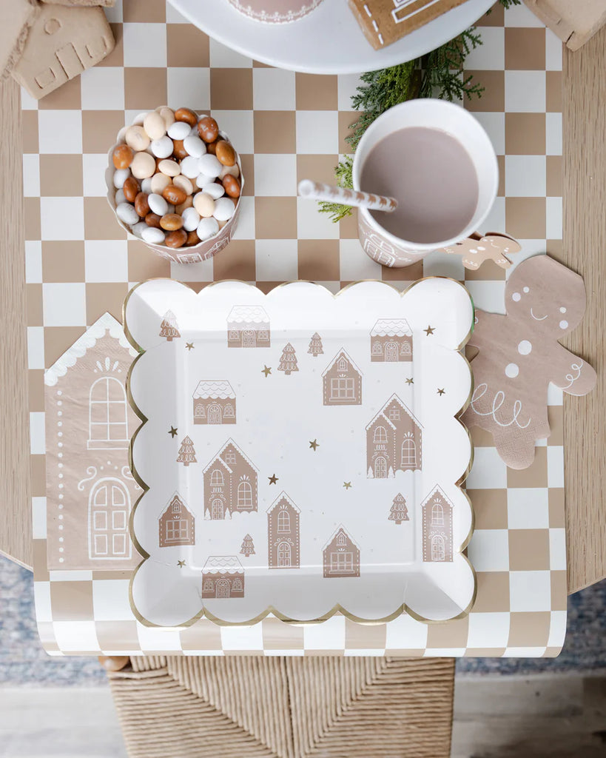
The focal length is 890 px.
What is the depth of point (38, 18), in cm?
52.4
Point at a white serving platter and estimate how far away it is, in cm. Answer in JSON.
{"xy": [300, 450], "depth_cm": 58.8}
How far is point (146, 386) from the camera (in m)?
0.572
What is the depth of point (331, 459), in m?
0.588
